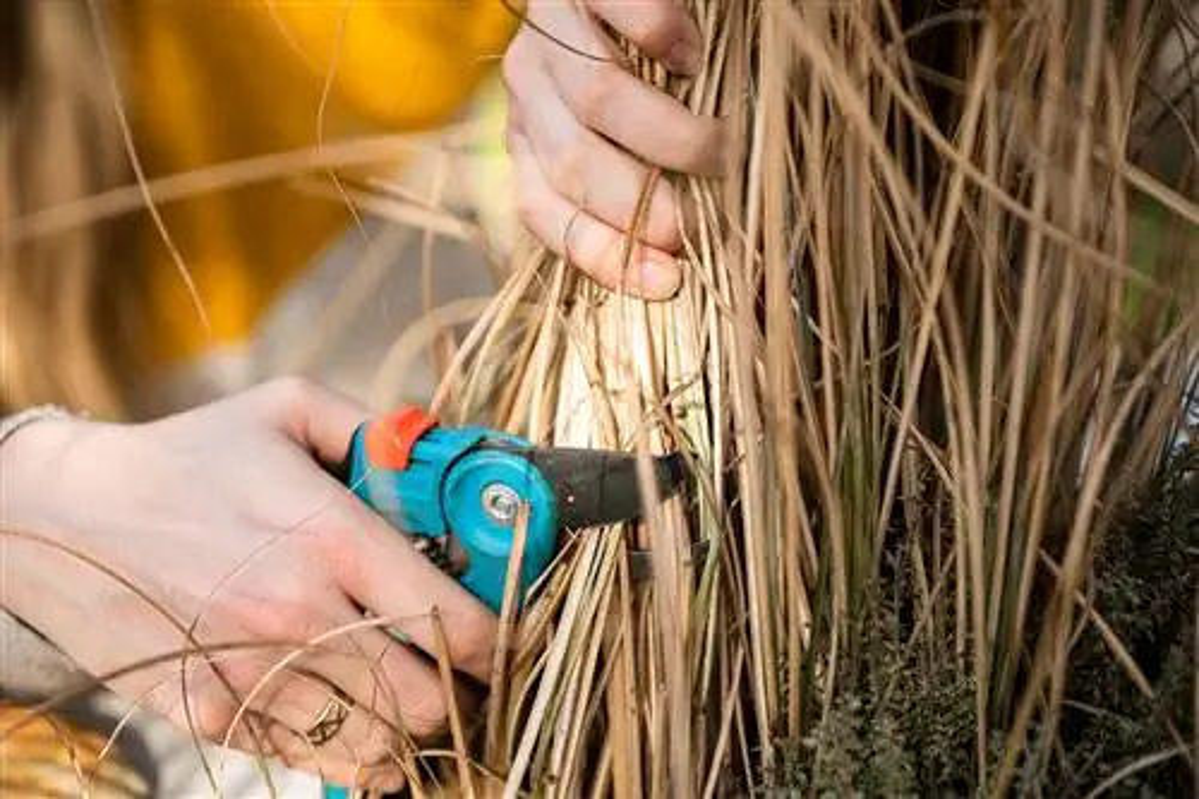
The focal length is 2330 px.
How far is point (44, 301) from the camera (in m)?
0.932
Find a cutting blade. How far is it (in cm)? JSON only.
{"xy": [598, 483], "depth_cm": 73.0}
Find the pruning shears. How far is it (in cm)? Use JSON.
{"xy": [492, 495], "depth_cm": 74.5}
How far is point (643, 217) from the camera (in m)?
0.729
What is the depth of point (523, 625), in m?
0.747
